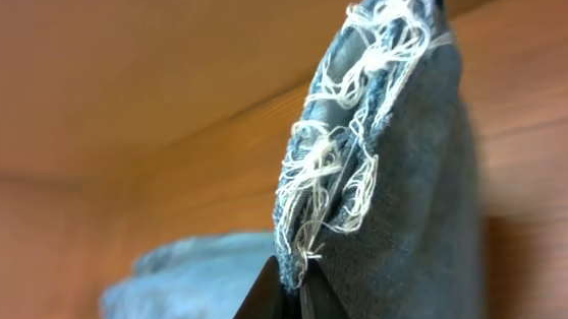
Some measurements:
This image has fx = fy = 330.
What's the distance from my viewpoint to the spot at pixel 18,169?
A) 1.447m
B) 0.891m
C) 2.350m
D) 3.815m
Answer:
B)
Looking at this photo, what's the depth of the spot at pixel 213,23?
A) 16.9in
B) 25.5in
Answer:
A)
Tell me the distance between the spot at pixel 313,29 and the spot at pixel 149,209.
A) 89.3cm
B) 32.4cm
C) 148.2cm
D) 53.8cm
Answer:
D)
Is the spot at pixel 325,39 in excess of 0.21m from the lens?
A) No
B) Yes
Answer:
B)
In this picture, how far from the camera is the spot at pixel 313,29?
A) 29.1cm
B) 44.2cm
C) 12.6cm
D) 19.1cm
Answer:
B)
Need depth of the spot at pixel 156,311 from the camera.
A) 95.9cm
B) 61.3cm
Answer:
B)
